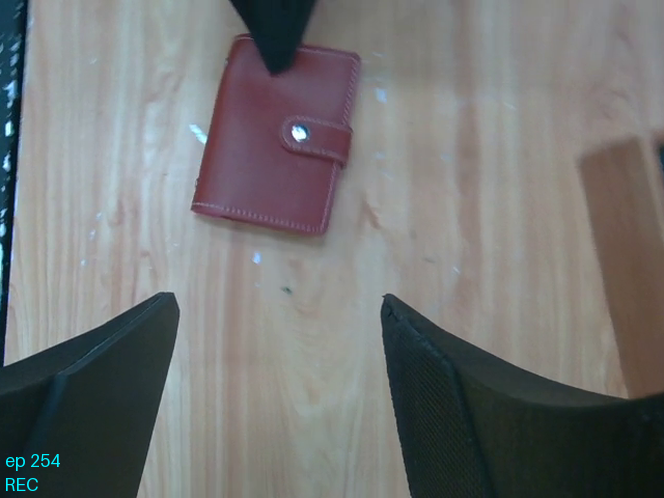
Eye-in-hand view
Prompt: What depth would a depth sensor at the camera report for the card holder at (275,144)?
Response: 24.1 centimetres

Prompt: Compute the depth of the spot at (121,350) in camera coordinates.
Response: 10.1 centimetres

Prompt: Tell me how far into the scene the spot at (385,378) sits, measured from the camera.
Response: 26.2 centimetres

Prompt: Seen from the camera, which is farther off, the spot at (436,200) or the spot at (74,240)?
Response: the spot at (436,200)

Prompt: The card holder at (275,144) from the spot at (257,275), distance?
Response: 7.4 centimetres

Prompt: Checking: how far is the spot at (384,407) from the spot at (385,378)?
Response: 1.6 centimetres

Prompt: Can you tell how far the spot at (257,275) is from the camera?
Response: 25.4 centimetres

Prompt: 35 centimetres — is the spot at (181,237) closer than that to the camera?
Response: yep

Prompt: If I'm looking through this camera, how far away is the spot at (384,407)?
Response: 26.1 centimetres

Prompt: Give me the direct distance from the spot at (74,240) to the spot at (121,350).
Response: 16.9 centimetres

